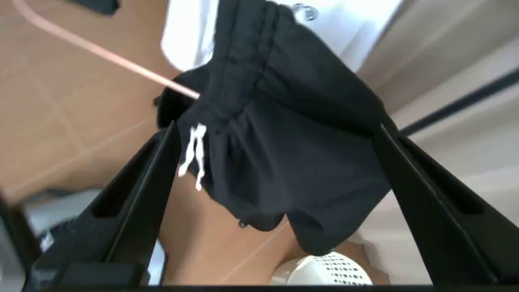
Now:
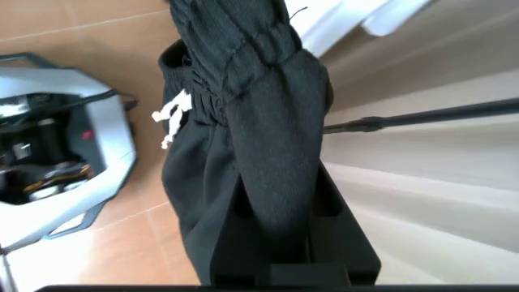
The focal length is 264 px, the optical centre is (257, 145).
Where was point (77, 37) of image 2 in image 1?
[86, 160]
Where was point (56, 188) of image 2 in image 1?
out of view
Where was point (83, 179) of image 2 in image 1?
out of view
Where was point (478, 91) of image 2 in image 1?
[455, 86]
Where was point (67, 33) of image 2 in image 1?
[77, 160]
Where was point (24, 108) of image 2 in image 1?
[50, 239]
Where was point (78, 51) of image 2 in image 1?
[89, 172]
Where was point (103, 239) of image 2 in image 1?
out of view
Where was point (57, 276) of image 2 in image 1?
out of view
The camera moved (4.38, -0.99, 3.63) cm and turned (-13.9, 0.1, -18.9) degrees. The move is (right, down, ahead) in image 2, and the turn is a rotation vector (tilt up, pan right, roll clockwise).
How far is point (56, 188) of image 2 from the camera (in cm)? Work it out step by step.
Same point in image 1: out of view, so can't triangulate
Depth ≈ 90.7 cm
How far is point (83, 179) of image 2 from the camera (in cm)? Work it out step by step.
Same point in image 1: out of view, so can't triangulate
Depth ≈ 94.3 cm
